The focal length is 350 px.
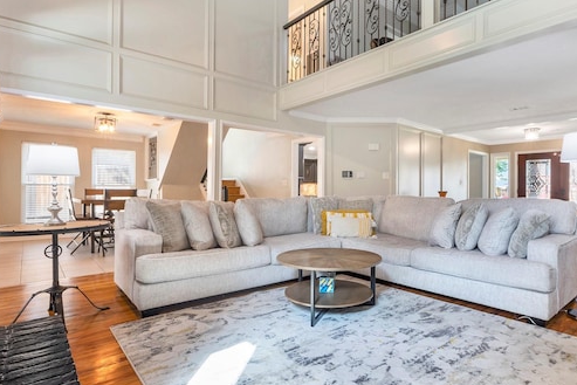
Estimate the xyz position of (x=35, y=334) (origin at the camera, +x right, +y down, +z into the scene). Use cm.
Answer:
(-80, 45, 119)

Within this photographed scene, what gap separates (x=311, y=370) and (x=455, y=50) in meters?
3.03

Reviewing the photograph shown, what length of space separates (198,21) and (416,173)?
465 cm

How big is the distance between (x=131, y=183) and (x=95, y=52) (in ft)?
17.6

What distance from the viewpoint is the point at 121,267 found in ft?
10.7

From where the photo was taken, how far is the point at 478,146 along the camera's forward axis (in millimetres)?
8625

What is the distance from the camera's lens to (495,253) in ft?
8.98

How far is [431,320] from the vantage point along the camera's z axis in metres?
2.46

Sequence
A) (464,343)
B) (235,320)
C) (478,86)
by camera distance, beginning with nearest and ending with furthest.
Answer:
(464,343), (235,320), (478,86)

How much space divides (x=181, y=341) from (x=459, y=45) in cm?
339

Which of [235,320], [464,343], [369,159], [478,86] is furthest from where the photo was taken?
[369,159]

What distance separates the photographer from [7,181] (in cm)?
763

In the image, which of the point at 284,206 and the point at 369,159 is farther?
the point at 369,159

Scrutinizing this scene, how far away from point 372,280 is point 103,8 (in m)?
4.25

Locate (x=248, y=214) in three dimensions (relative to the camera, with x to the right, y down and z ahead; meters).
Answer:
(-0.38, 0.22, 3.52)

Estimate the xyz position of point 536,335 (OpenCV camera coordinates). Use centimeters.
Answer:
(166, 96, 216)

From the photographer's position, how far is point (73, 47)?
4.04m

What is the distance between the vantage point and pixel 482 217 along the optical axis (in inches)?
117

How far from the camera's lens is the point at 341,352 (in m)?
2.03

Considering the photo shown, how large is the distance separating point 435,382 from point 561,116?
5.66 metres

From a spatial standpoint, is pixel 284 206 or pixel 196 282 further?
pixel 284 206

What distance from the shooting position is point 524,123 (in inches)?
228

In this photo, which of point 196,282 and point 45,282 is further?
point 45,282
